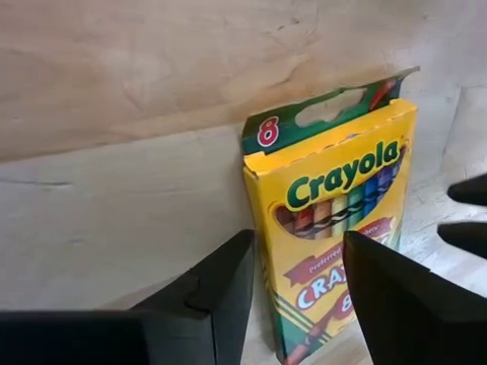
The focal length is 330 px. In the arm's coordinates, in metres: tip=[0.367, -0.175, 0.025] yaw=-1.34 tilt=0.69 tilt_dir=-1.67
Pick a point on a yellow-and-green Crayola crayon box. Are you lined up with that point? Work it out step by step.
Yellow-and-green Crayola crayon box: at (336, 203)
Spot straight below the gripper: (297, 241)
Gap right in the picture: about 0.016 m
Gap up in the picture: about 0.008 m
Picture right, in the arm's axes = (cos(yaw), sin(yaw)) = (cos(-1.34), sin(-1.34)) = (0.229, -0.973)
Picture up, in the arm's axes = (-sin(yaw), cos(yaw)) = (0.973, 0.229)
Move = gap right * picture right + gap up * picture up = 0.016 * (0.229, -0.973) + 0.008 * (0.973, 0.229) = (0.011, -0.014) m
Goal = tip + move = (0.367, -0.175) + (0.011, -0.014) = (0.378, -0.189) m
Length of the move = sqrt(0.011^2 + (-0.014)^2) = 0.018 m
Lined up (within 0.02 m)? 0.018 < 0.02, so yes
